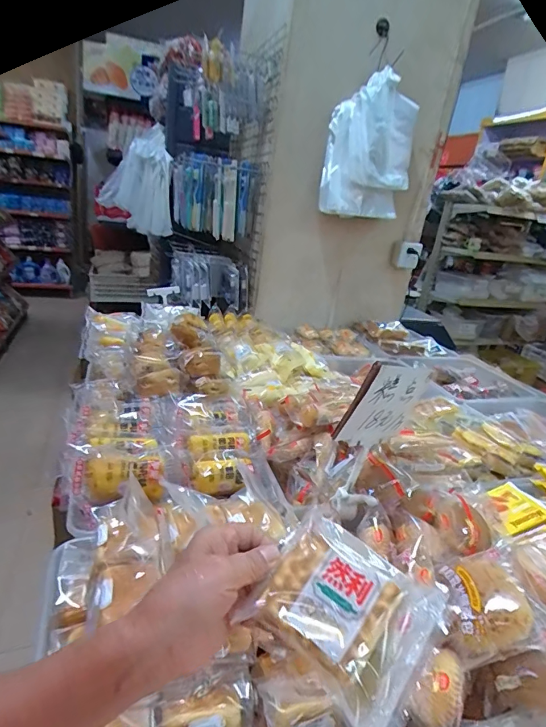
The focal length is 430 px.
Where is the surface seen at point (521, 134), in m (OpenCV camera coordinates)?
(0.902, -0.832, 1.564)

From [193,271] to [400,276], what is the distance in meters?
0.567

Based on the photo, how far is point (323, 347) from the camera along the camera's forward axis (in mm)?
1148

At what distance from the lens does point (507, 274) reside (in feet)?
6.142

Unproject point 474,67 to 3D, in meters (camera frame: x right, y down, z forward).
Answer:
(0.675, -0.995, 1.448)

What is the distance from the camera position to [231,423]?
2.253ft

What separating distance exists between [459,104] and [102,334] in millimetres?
1497

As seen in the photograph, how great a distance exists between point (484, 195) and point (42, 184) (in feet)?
4.919

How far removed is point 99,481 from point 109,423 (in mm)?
121

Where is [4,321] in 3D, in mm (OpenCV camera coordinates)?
(-1023, -161, 1643)

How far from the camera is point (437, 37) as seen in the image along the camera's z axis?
2.456 ft

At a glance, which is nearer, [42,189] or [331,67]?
[331,67]

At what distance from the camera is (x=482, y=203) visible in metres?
1.580

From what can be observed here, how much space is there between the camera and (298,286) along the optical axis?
1.198 meters

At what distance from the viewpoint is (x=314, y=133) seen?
84.2cm

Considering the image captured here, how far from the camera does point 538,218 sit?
1.566 meters

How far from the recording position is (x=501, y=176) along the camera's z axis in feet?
4.862

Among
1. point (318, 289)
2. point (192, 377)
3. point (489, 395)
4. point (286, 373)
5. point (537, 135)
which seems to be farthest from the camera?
point (537, 135)

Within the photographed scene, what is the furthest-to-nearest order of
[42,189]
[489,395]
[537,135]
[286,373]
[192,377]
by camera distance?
[537,135]
[42,189]
[489,395]
[286,373]
[192,377]

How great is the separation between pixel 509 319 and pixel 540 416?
1.161m

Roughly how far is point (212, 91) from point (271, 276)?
21.92 inches

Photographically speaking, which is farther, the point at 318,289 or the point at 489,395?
the point at 318,289
